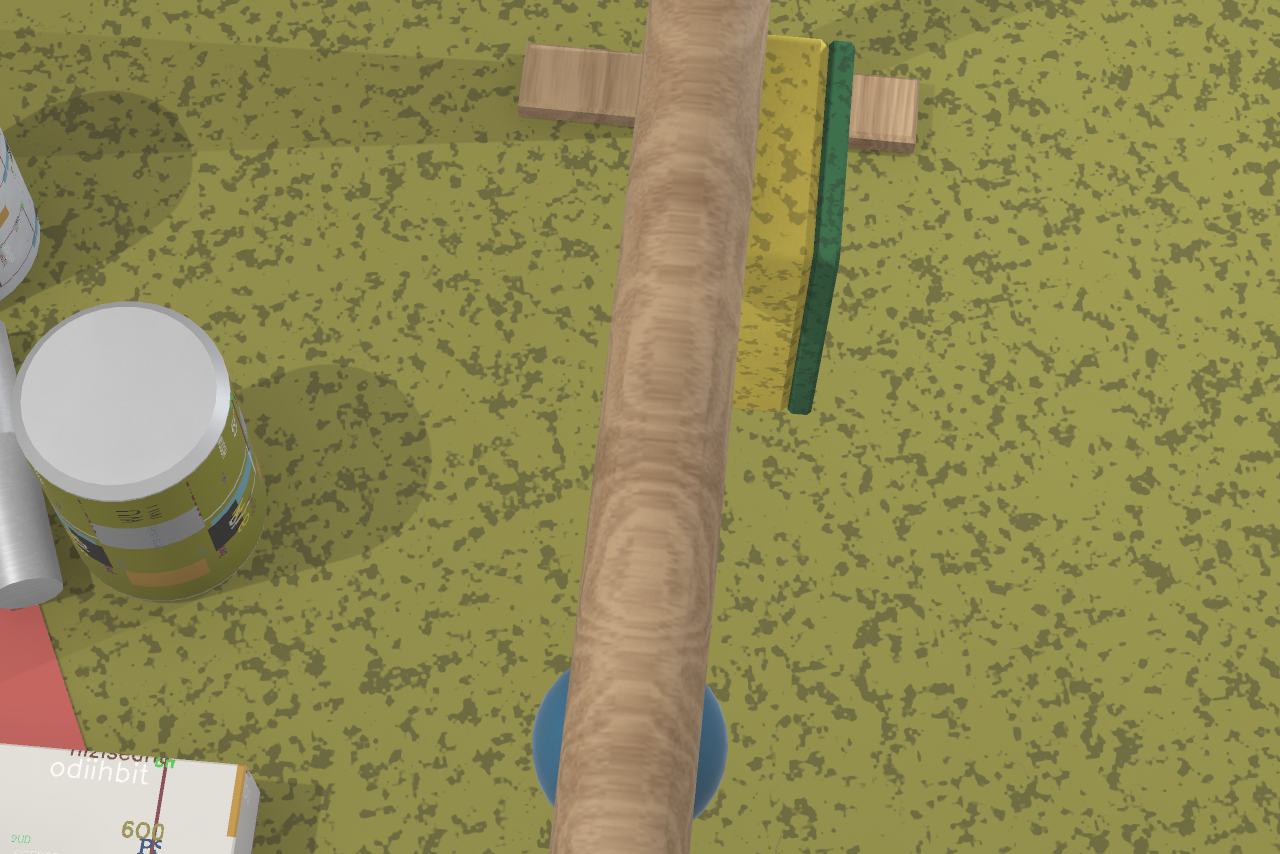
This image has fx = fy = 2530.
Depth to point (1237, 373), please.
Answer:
About 98.4 cm
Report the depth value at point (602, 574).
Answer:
About 51.1 cm
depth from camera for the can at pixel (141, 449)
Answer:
About 84.7 cm
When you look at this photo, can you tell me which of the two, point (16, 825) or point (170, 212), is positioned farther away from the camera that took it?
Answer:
Point (170, 212)
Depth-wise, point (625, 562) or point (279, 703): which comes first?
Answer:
Point (625, 562)
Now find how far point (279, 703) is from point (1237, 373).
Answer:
About 38.9 cm
